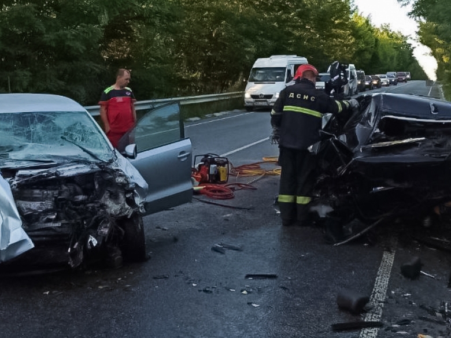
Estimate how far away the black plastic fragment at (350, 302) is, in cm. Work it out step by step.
Edges: (336, 296), (365, 307)
True size ≈ 22.3 cm
Size in the image = √((365 − 336)² + (307 − 296)²) = 31 px
Focal length ≈ 700 px
Distance = focal length × true size ÷ size in the image = 700 × 22.3 ÷ 31 = 503.5 cm
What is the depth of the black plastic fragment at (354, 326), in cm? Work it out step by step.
Edges: (331, 328), (383, 323)
True size ≈ 35.7 cm
Size in the image = √((383 − 331)² + (328 − 323)²) = 52 px
Distance = focal length × true size ÷ size in the image = 700 × 35.7 ÷ 52 = 480.6 cm
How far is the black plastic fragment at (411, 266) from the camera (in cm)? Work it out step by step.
Edges: (402, 275), (422, 262)
True size ≈ 20.1 cm
Size in the image = √((422 − 402)² + (275 − 262)²) = 24 px
Distance = focal length × true size ÷ size in the image = 700 × 20.1 ÷ 24 = 586.3 cm
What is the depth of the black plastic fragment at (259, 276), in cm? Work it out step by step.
Edges: (244, 276), (277, 276)
True size ≈ 28.0 cm
Size in the image = 277 − 244 = 33 px
Distance = focal length × true size ÷ size in the image = 700 × 28.0 ÷ 33 = 593.9 cm
